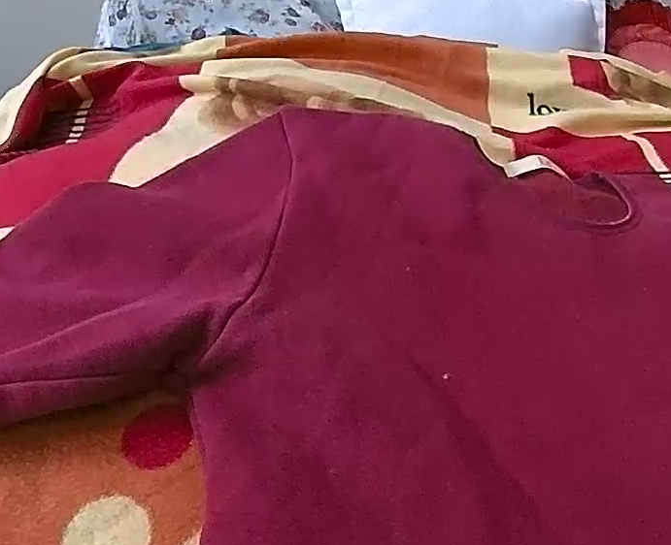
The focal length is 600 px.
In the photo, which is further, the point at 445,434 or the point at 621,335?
the point at 621,335

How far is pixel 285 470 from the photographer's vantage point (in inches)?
7.35

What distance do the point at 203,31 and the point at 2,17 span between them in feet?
2.206

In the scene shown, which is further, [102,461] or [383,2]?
[383,2]

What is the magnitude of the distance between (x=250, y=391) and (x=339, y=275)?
6.8 centimetres

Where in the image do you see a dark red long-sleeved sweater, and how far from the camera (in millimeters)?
(474, 387), 220 millimeters

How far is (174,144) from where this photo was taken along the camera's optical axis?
1.168 feet

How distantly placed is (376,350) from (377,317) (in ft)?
0.057

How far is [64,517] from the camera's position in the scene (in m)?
0.177

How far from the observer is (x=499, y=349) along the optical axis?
0.233m

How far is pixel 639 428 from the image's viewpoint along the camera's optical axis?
0.203 metres

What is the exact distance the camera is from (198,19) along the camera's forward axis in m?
0.877

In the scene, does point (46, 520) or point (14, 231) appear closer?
point (46, 520)

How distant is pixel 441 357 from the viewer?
0.229 m

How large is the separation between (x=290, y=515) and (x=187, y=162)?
20.6cm

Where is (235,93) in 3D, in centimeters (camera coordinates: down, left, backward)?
(-13.5, 7.0, -42.7)

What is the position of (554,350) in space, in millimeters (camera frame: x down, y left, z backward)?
(28, -90, -233)

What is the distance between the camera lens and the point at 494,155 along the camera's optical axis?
40.7 centimetres
